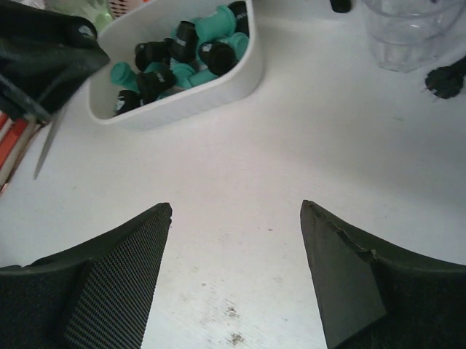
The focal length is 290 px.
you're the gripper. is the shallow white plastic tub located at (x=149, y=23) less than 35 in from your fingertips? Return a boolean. True
